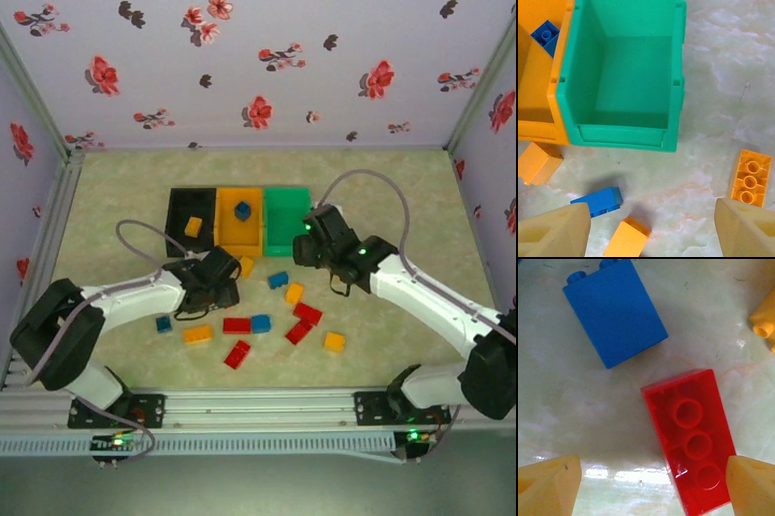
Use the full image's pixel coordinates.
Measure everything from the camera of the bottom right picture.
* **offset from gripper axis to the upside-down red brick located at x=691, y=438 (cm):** right 1.7, then up 0.5
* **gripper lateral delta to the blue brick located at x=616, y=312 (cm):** left 1.6
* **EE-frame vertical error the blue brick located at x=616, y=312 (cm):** up 5.6
